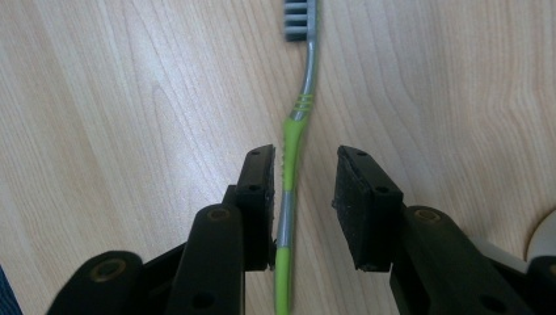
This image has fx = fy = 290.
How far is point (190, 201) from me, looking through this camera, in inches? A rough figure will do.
6in.
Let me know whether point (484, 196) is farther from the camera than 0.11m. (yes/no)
Yes.
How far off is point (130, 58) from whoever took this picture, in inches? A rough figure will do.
6in.
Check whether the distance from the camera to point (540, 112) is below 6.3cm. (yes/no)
No.
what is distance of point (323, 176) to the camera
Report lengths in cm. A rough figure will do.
16cm.
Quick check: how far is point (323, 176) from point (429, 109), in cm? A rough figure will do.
7cm.
